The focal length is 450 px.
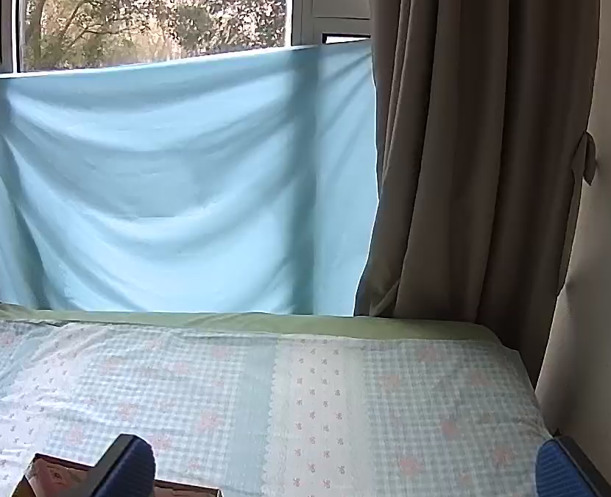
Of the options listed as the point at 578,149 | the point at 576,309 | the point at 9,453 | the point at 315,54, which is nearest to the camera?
the point at 9,453

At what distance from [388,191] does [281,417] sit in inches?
20.01

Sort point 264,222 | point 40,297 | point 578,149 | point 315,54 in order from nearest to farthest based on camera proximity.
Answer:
point 578,149
point 315,54
point 264,222
point 40,297

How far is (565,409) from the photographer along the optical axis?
2.918 feet

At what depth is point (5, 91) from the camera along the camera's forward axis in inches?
42.58

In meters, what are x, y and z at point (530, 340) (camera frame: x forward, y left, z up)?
(1.005, -0.557, -0.217)

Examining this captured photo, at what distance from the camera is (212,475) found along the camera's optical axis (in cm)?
65.2

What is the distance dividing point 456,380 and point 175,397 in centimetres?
55.8

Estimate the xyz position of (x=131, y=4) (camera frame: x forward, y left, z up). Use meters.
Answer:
(1.035, 0.477, 0.674)

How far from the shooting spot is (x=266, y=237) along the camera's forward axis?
1229mm

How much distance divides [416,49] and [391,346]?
618 mm

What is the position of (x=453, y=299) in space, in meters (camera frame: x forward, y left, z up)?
(1.065, -0.364, -0.120)

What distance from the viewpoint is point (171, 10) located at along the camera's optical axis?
1043 millimetres

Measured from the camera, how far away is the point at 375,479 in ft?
2.09

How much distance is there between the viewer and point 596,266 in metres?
0.82

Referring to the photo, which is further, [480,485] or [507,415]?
[507,415]

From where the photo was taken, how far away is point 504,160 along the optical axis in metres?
0.92

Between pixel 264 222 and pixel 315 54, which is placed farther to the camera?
pixel 264 222

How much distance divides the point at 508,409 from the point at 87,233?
1.20 m

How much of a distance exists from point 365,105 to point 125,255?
2.581ft

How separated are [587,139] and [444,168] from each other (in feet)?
1.07

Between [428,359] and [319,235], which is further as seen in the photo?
[319,235]

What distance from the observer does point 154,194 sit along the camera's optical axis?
118.8 cm
